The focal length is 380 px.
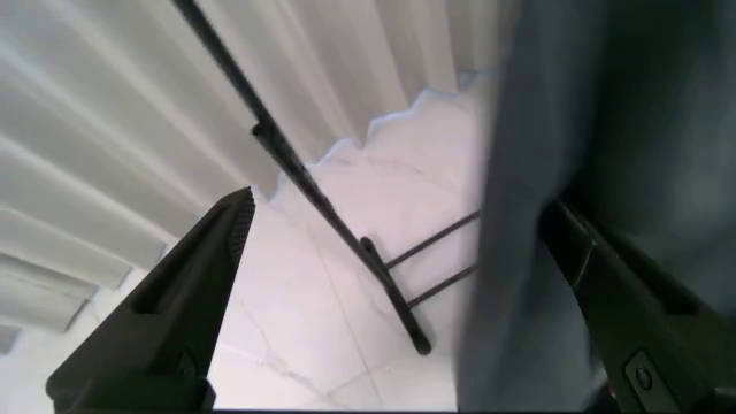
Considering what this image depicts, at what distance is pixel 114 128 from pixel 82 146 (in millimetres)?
116

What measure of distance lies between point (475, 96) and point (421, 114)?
0.703 ft

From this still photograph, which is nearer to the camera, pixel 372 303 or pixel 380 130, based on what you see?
pixel 372 303

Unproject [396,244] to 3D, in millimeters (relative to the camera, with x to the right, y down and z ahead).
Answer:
(103, 111, 1221)

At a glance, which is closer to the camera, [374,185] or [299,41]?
[299,41]

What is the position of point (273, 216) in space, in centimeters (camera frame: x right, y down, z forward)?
(-35.2, 2.5, 143.4)

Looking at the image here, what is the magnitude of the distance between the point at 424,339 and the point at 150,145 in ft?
3.358

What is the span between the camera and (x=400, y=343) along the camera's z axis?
105.6 centimetres

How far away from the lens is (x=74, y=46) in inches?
35.87

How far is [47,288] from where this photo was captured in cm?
135.0

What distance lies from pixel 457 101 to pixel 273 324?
1.051 metres

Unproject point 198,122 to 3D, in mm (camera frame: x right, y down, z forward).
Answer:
(-526, -279, 1173)

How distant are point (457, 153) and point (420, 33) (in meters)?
0.430

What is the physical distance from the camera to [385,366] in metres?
1.040

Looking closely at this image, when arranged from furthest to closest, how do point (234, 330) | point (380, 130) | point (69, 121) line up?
point (380, 130), point (234, 330), point (69, 121)

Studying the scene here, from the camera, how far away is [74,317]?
4.745 ft

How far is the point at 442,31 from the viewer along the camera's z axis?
1.230 meters

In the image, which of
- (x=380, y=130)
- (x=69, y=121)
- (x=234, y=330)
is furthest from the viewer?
(x=380, y=130)

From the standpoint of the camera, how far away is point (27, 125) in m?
0.979

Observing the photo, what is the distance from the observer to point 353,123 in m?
1.389

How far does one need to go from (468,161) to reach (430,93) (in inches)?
14.62

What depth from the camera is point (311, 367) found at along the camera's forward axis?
1.098m
